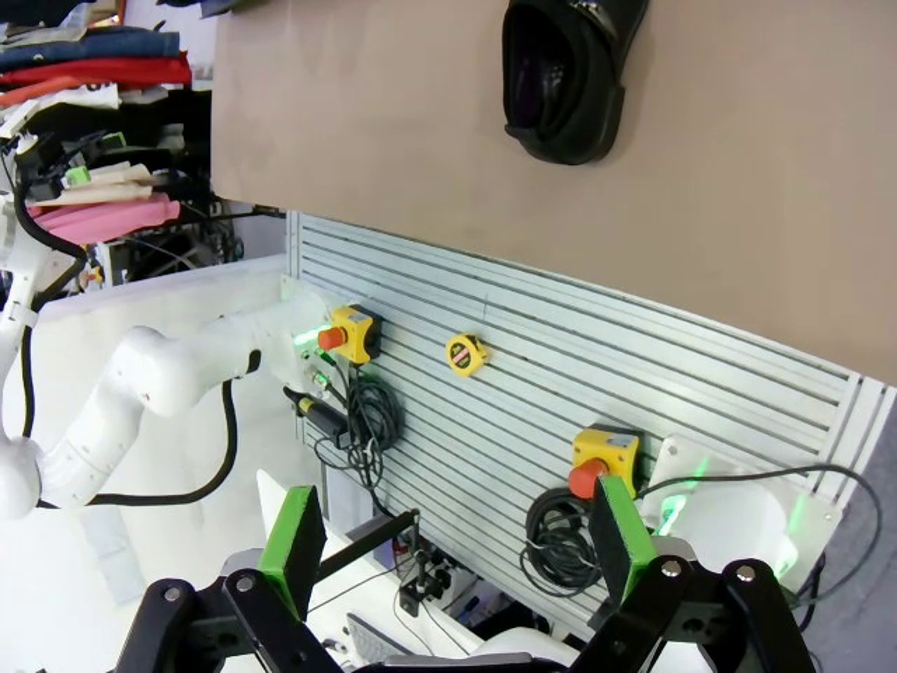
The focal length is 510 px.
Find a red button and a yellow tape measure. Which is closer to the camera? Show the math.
Red button: at (331, 337), depth ≈ 83.1 cm
Yellow tape measure: at (466, 354), depth ≈ 73.7 cm
Compare the depths: 73.7 < 83.1
Answer: yellow tape measure
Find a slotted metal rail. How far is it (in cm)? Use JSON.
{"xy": [586, 354], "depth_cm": 62.3}
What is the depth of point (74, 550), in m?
1.647
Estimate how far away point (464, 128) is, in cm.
49.3
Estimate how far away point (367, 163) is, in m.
0.601
